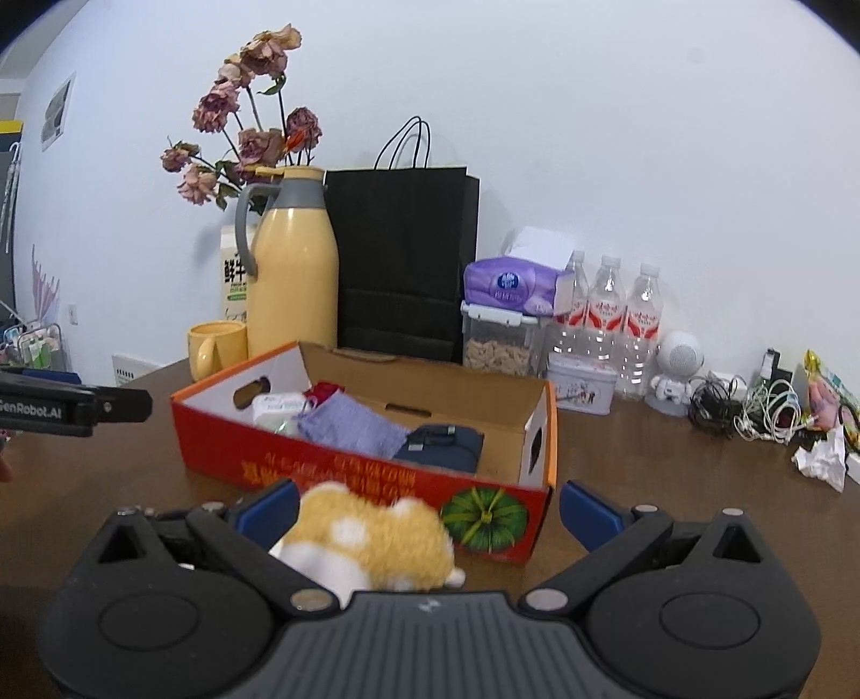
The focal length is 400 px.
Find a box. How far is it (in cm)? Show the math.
Position in the image: (500, 341)
Edge pixels: (463, 334), (540, 348)
Size in pixels = √((540 − 463)² + (348 − 334)²) = 78 px
Physical size ≈ 11.3 cm
Distance from the camera = focal length × physical size / size in pixels = 400 × 11.3 / 78 = 57.9 cm
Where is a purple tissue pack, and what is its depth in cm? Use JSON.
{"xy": [517, 285], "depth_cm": 50.7}
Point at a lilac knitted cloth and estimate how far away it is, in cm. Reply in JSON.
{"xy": [342, 423], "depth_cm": 35.6}
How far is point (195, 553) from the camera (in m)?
0.072
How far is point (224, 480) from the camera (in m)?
0.316
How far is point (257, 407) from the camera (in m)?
0.371
